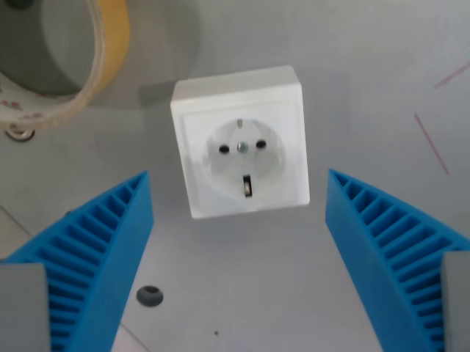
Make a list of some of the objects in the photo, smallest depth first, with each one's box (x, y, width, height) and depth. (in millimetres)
- yellow tape roll: [0, 0, 130, 131], 218 mm
- white power socket: [171, 66, 139, 153], 224 mm

